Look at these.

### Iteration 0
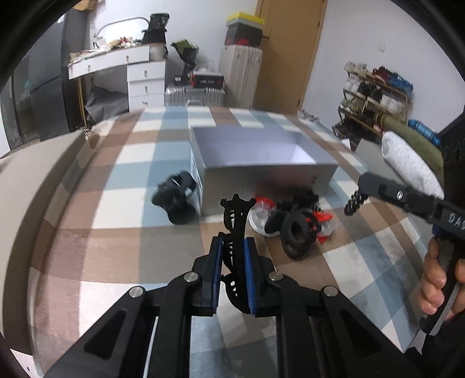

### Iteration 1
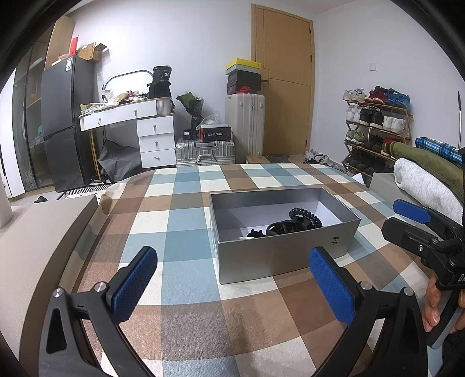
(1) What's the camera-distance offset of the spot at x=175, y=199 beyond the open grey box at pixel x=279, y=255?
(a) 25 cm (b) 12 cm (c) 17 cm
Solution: c
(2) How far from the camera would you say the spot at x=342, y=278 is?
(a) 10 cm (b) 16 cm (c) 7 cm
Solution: c
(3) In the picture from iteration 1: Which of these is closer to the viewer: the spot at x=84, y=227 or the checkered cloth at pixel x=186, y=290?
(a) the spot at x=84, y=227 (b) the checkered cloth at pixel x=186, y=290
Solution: b
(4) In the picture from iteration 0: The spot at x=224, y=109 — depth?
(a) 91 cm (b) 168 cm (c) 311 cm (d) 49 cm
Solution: d
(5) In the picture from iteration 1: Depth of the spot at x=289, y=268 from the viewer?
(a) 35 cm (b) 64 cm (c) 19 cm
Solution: c
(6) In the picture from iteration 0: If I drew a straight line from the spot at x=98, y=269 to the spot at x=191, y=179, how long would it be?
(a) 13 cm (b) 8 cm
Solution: a
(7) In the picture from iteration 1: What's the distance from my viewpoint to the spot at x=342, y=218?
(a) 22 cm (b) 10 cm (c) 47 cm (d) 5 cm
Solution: a
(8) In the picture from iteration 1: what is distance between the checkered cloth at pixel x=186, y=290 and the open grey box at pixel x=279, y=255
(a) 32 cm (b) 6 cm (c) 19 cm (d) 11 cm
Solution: d
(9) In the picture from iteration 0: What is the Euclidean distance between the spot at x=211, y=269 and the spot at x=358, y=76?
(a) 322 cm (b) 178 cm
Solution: b
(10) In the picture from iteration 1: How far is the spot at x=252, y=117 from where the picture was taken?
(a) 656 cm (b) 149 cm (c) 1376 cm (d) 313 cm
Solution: b
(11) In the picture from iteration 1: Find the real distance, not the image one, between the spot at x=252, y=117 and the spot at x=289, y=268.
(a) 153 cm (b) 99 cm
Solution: a
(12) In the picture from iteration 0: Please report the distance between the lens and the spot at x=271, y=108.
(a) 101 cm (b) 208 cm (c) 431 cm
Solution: b
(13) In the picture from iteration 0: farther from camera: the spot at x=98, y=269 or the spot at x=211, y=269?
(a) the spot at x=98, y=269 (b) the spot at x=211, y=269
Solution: a
